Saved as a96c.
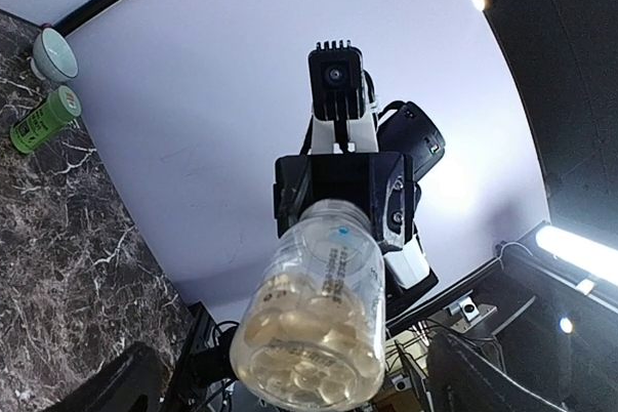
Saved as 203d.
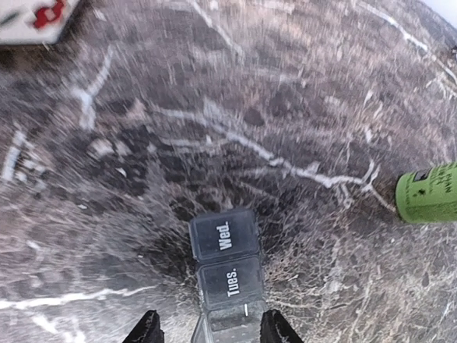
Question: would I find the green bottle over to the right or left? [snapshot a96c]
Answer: Left

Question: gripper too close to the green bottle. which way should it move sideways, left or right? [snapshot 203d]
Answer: Left

